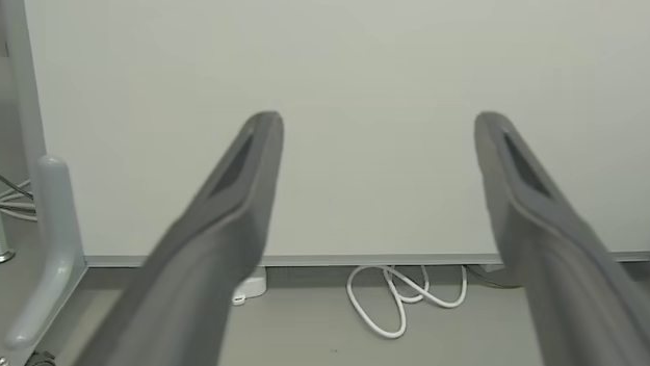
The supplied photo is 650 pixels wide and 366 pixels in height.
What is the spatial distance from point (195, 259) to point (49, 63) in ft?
2.290

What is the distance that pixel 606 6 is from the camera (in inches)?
23.90

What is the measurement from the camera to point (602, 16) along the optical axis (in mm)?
613

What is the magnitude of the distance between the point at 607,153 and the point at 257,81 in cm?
52.8

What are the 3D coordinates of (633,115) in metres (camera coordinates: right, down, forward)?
(0.458, -0.094, 0.691)

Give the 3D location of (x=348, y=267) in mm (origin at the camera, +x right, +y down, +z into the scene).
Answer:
(46, 145, 922)

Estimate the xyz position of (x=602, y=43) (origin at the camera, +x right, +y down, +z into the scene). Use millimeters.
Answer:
(383, -188, 634)

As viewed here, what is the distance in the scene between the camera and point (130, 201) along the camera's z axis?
77.7cm

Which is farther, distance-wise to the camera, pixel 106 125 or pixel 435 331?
pixel 435 331

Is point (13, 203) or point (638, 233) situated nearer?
point (638, 233)

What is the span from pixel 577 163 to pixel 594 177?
0.040m

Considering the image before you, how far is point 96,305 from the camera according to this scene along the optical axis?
853 mm

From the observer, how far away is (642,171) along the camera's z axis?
738 mm

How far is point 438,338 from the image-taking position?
785mm

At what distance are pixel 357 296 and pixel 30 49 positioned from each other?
0.584m

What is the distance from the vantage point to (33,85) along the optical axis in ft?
2.259

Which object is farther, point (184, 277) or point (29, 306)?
point (29, 306)

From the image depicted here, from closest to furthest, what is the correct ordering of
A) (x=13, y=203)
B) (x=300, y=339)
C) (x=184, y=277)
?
(x=184, y=277), (x=300, y=339), (x=13, y=203)

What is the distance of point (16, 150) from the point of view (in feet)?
4.240

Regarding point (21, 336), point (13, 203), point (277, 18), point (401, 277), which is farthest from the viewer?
point (13, 203)

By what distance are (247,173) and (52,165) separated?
0.737 m

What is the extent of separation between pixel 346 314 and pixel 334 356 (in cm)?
7.9

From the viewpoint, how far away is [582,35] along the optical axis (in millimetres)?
629
